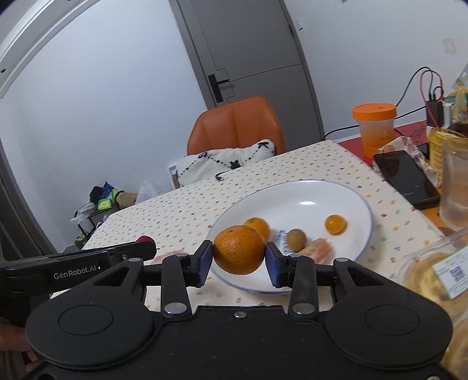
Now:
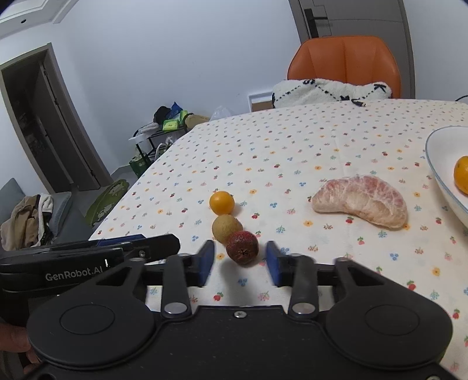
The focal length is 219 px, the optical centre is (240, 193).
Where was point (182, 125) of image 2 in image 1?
[115, 203]
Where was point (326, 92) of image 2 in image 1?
[218, 161]
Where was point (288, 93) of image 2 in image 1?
[187, 168]
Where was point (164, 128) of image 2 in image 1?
[100, 207]
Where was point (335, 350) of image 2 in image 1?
on the gripper
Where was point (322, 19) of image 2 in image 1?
[224, 82]
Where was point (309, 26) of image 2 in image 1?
[213, 92]
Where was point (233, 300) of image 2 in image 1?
hidden
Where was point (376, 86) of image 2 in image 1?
[260, 145]
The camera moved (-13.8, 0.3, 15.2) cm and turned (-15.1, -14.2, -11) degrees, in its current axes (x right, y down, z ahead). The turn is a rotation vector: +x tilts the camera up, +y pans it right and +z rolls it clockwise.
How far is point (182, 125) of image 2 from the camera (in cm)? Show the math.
Same point in image 1: (115, 203)
Lens distortion: too large to triangulate
Depth by eye ~ 170.4 cm
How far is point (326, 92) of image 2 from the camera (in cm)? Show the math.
Same point in image 1: (218, 161)
Lens distortion: too large to triangulate
Depth by eye ~ 69.4 cm
